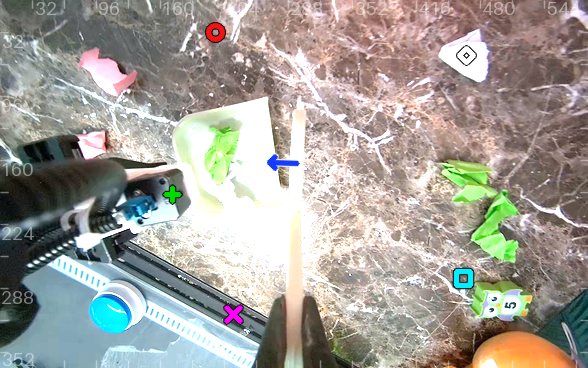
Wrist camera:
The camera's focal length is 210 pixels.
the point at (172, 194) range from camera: 5.6 inches
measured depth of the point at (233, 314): 15.0 inches
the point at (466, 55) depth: 9.7 inches
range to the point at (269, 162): 11.5 inches
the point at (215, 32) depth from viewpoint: 10.6 inches
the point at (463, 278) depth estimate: 12.9 inches
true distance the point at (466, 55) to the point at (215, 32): 12.3 inches
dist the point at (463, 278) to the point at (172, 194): 16.5 inches
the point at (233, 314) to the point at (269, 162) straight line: 10.8 inches
